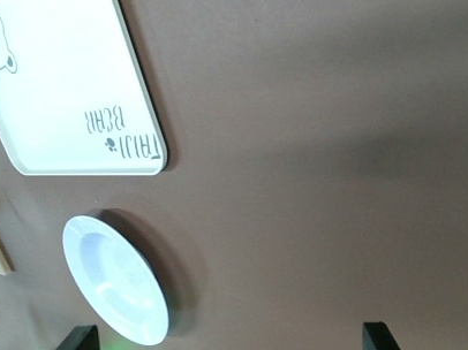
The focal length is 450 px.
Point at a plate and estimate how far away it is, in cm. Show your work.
Pixel: (114, 278)
Edges: (74, 216), (158, 343)
Apparent size = sqrt((158 - 74)^2 + (343 - 216)^2) = 152 px
Real size: about 21.8 cm
Distance from the camera = focal length * real size / apparent size = 450 * 21.8 / 152 = 64.5 cm
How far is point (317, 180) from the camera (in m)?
0.406
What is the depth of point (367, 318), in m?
0.440
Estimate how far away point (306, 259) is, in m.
0.455
